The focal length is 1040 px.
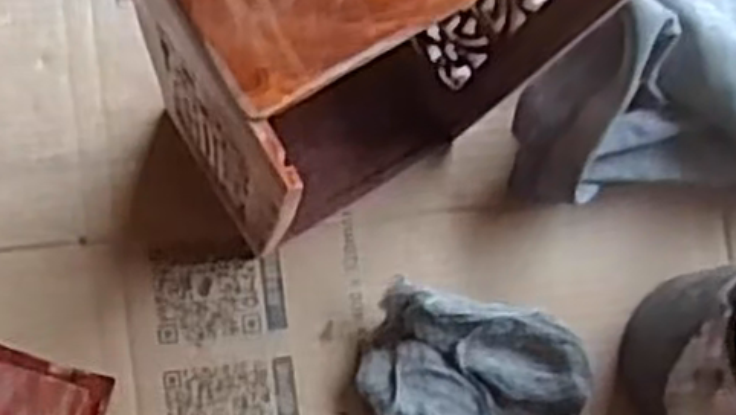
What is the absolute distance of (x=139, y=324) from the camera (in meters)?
0.51

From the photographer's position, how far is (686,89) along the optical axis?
0.53 meters

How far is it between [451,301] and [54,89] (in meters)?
0.22

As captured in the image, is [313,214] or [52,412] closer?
[52,412]

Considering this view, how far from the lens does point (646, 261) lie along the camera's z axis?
0.56 metres

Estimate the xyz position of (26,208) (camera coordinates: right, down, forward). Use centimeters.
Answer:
(-16.9, 0.0, 50.4)

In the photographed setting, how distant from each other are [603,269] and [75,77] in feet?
0.94

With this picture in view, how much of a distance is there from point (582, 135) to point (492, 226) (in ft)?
0.25

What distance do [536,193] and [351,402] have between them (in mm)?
137

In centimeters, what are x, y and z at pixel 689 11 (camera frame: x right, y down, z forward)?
(15.2, -9.3, 51.6)

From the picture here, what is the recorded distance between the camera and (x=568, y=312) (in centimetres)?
53.9

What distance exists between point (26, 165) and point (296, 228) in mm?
138

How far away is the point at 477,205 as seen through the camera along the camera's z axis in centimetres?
54.1

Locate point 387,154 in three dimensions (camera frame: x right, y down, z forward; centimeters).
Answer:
(0.9, -2.6, 52.9)

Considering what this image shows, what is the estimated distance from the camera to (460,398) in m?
0.51

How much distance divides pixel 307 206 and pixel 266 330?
0.07 metres

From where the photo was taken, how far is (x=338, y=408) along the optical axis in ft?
1.69

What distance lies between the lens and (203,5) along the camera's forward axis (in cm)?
26.6

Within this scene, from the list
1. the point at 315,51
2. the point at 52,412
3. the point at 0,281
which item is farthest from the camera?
the point at 0,281

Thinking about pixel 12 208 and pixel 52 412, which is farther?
pixel 12 208

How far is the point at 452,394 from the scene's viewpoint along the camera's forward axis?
0.51 meters

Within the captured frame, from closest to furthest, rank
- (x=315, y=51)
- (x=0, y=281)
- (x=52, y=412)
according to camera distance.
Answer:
(x=315, y=51) → (x=52, y=412) → (x=0, y=281)

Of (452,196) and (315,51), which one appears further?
(452,196)
